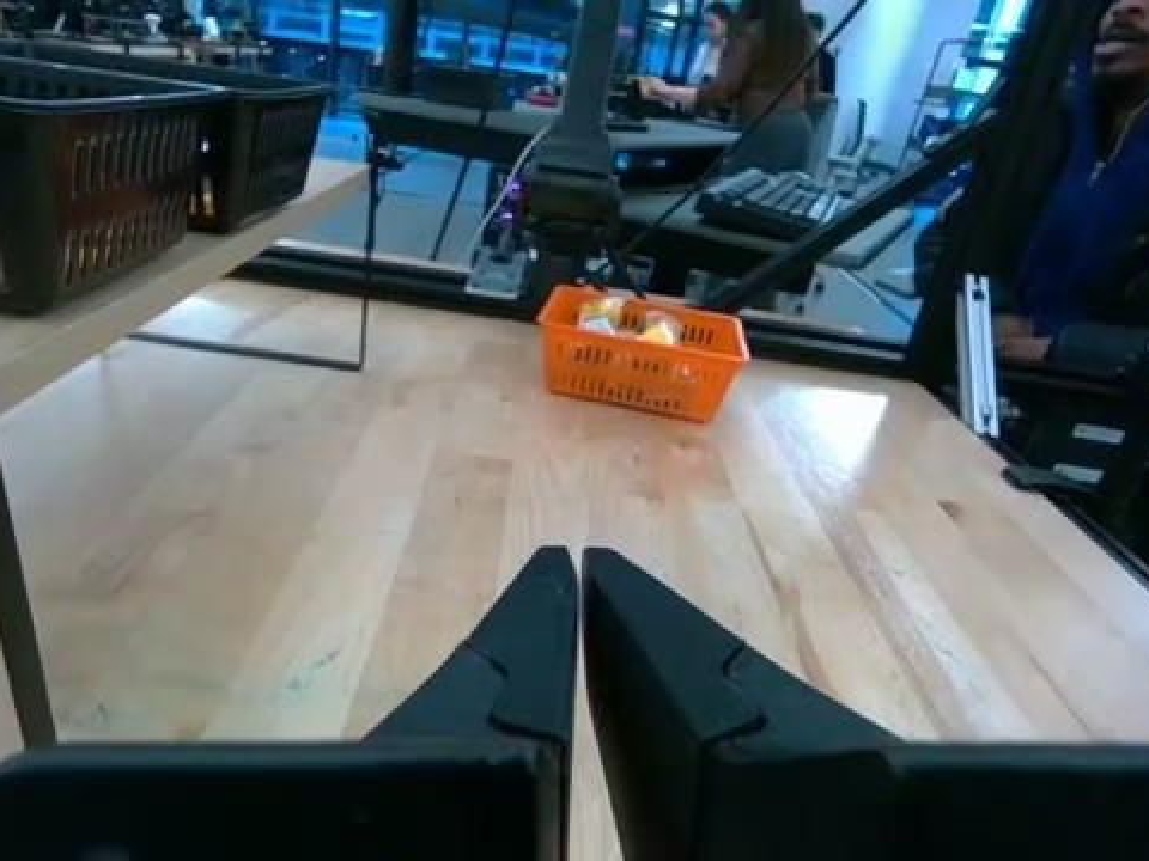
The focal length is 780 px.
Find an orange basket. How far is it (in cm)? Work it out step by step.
Pixel: (613, 369)
Edges: (543, 334), (736, 373)
Span in pixels = √((736 - 543)² + (373 - 334)²) = 197 px
Physical span ≈ 14.2 cm
Depth = focal length × physical span / span in pixels = 780 × 14.2 / 197 = 56.2 cm
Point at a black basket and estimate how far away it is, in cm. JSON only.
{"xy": [39, 154], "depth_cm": 18.0}
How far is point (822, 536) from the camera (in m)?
0.45
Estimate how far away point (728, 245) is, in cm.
93.7
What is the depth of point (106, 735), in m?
0.27
